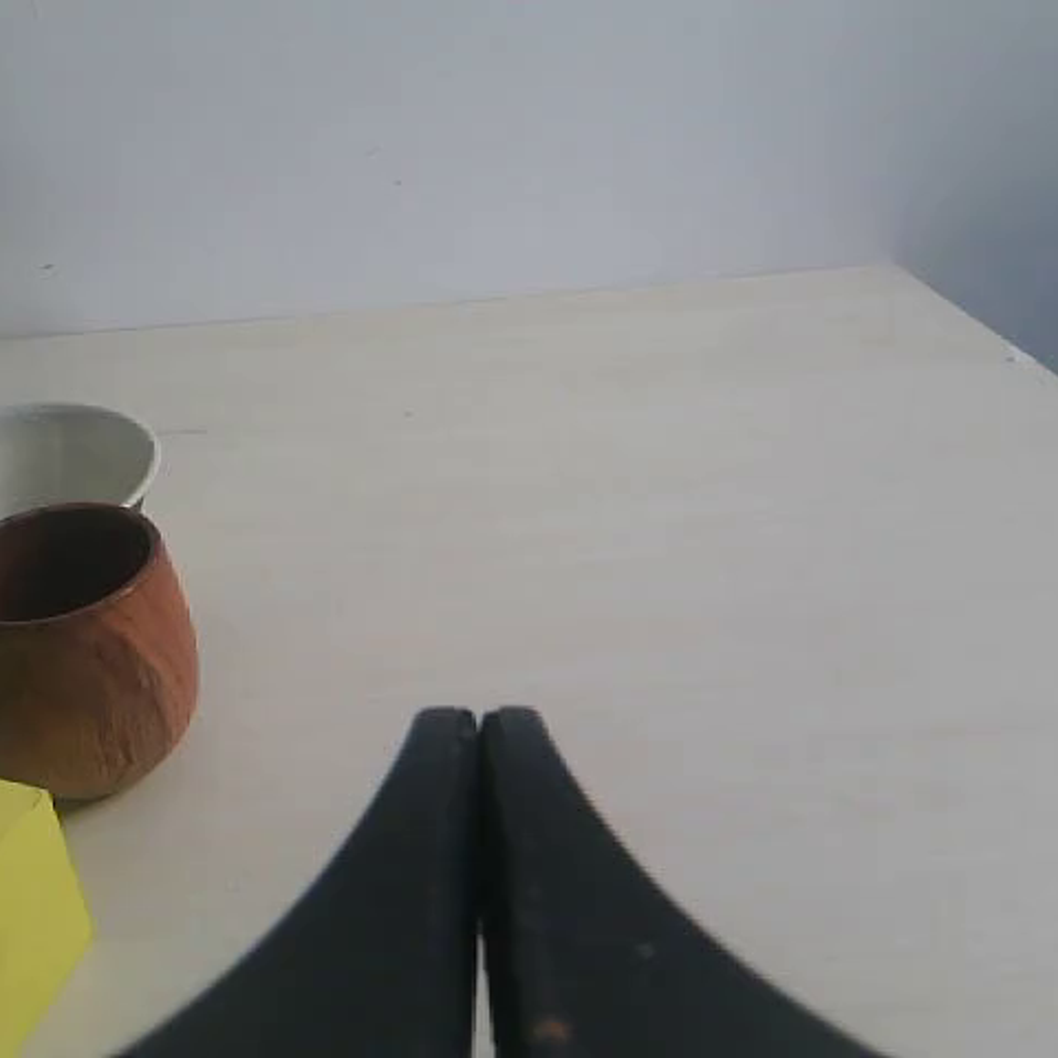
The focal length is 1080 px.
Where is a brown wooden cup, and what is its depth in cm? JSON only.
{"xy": [67, 627], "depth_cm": 31.1}
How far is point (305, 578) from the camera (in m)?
0.454
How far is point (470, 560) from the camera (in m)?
0.461
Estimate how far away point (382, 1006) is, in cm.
6.5
